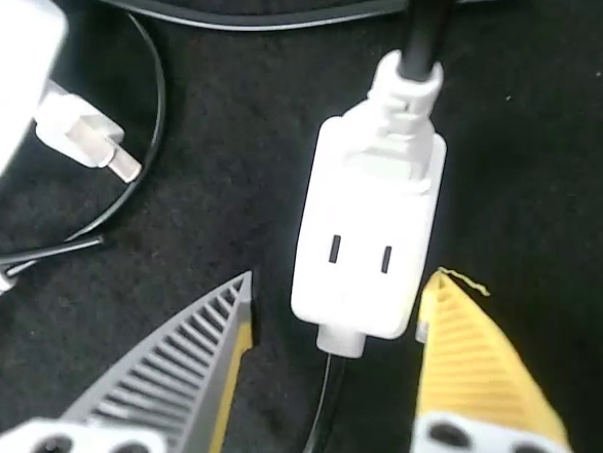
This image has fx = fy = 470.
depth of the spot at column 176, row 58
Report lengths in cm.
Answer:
That's 14 cm.
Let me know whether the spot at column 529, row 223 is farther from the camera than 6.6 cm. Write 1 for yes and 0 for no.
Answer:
1
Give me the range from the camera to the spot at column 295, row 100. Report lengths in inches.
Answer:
5 in, roughly.
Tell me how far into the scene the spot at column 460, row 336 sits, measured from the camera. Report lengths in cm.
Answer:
I'd estimate 10 cm.
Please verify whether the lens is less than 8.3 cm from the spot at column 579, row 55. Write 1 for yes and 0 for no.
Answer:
0
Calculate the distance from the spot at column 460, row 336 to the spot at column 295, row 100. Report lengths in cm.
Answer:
About 8 cm.
